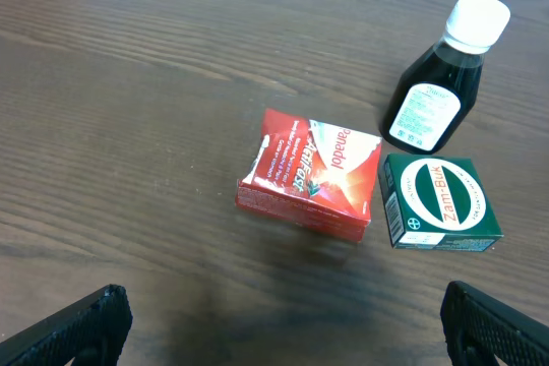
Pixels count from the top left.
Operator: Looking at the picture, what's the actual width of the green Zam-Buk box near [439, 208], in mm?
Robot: 67 mm wide.
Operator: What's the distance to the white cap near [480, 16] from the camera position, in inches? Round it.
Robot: Close to 7 in.
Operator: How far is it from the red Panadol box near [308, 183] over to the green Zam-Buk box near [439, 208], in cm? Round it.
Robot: About 9 cm.
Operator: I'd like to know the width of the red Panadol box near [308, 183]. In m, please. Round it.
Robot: Maybe 0.08 m.
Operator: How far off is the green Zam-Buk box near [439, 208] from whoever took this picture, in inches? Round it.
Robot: Close to 8 in.
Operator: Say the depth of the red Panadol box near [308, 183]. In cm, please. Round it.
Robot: 21 cm, roughly.
